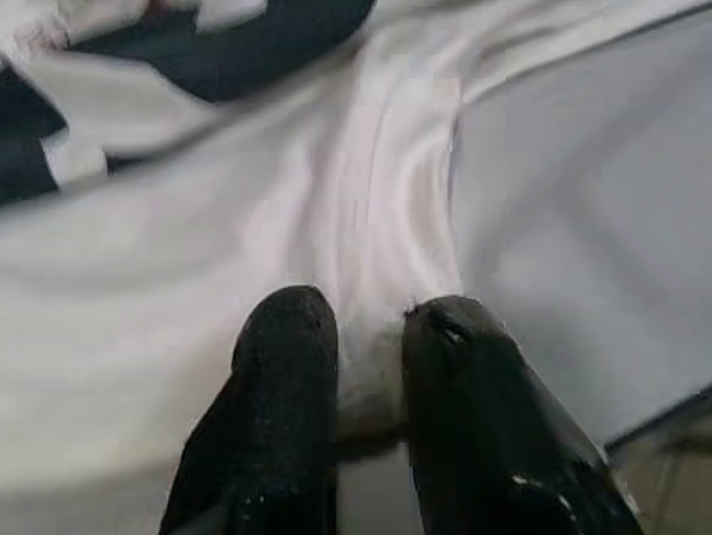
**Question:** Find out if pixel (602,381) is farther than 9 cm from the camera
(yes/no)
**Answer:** Yes.

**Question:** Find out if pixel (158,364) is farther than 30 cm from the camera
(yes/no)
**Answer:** No.

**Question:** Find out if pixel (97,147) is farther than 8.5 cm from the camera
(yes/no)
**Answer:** Yes.

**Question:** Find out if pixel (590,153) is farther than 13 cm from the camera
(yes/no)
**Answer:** Yes.

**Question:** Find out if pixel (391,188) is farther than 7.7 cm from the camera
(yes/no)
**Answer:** Yes.

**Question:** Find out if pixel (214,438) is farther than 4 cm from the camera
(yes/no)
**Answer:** Yes.

